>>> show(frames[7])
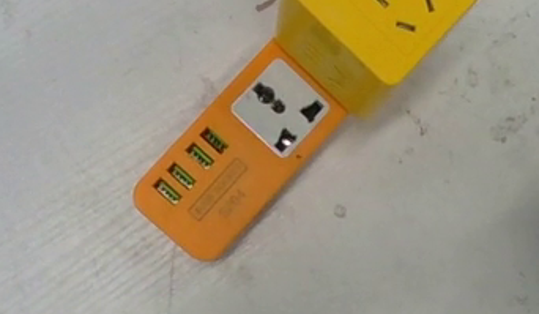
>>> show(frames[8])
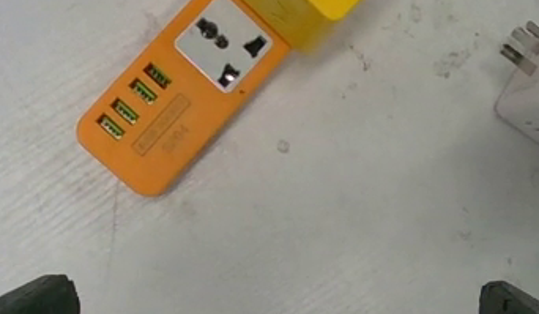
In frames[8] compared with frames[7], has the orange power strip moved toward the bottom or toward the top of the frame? toward the top
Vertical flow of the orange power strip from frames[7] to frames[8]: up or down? up
